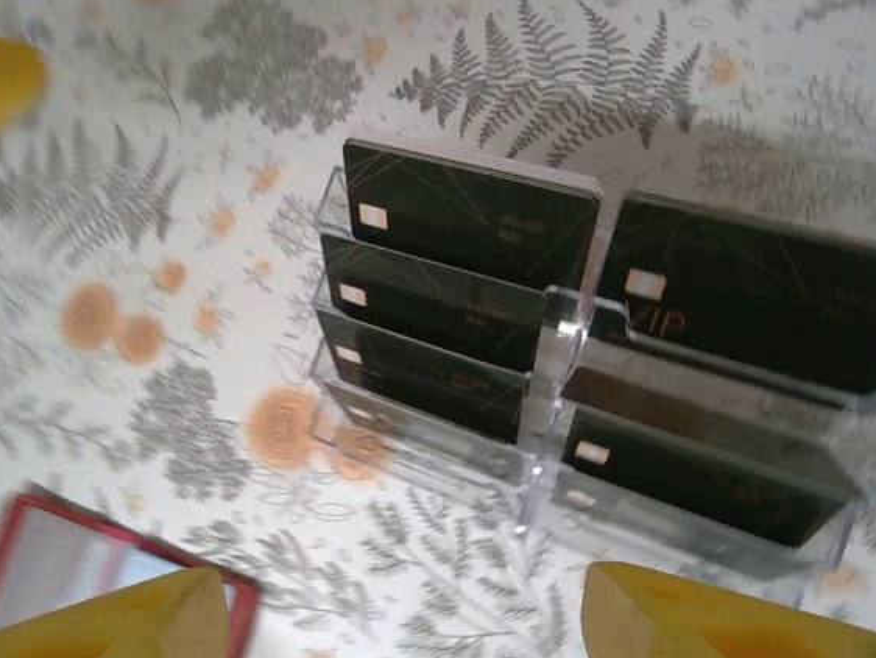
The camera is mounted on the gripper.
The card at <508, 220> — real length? 8.5 centimetres
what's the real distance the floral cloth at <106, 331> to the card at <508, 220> 25.8 centimetres
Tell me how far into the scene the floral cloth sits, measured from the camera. 35.1 centimetres
